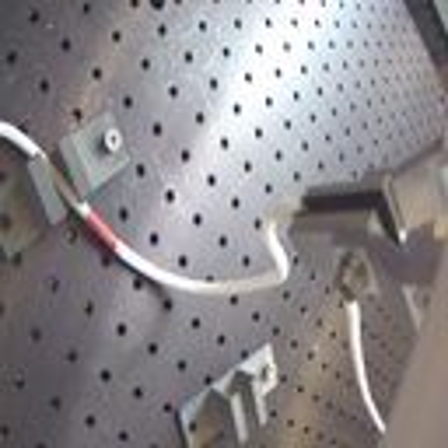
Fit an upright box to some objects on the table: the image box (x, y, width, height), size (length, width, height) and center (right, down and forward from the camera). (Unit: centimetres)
- gray plastic bracket: [56, 112, 74, 88]; [4.2, 2.8, 2.1]; [-7.6, -3.0, 20.4] cm

